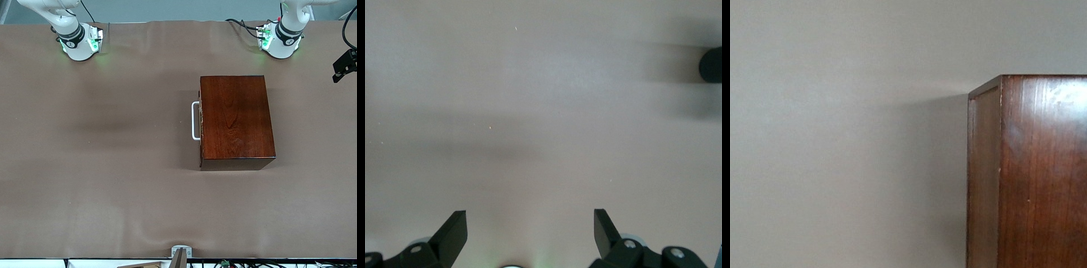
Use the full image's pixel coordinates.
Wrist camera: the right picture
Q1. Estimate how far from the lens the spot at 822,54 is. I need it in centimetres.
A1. ~62.3 centimetres

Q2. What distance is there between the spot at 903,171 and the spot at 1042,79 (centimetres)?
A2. ~30.0 centimetres

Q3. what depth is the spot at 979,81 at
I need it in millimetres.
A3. ~627 millimetres

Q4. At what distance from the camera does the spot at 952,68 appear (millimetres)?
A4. ~626 millimetres

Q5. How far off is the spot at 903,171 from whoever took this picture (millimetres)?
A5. ~625 millimetres

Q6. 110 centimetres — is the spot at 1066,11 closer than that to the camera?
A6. Yes

